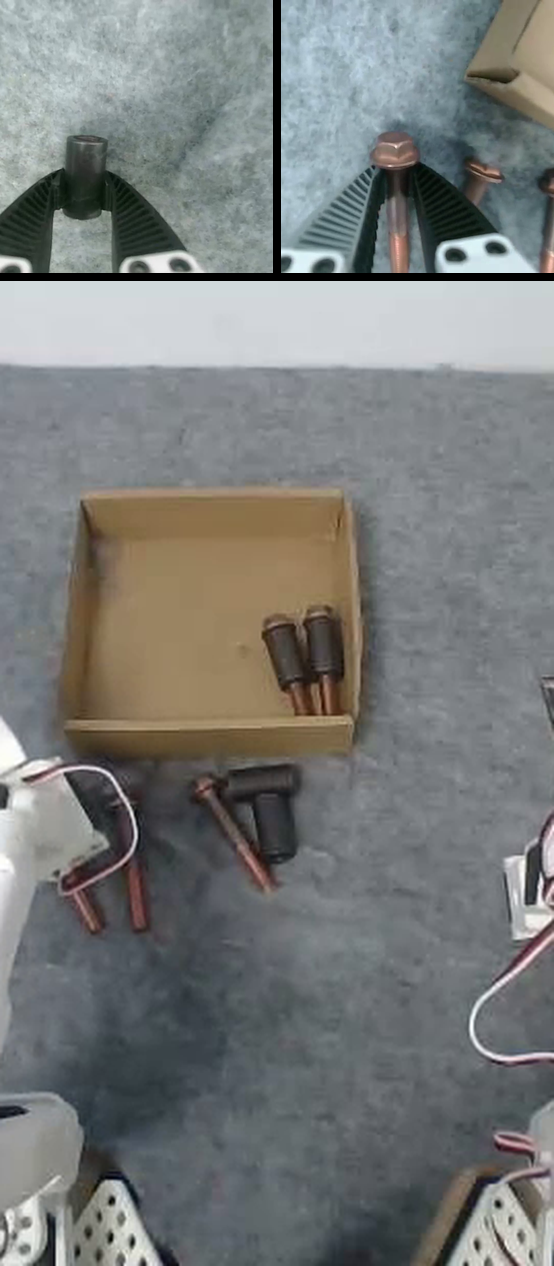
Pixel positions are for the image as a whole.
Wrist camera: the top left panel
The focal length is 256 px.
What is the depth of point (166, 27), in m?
0.117
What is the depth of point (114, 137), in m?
0.125
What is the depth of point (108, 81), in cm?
12.0
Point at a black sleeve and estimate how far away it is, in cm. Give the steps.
Location: (87, 150)
Edges: (65, 175), (103, 178)
Apparent size = √((103 - 65)² + (178 - 175)²) = 38 px
True size ≈ 1.7 cm
Distance from the camera = focal length · true size / apparent size = 256 · 1.7 / 38 = 11.5 cm
